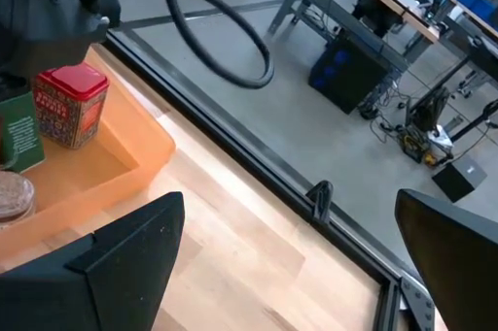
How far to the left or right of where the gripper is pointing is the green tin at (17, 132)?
21.1 cm to the left
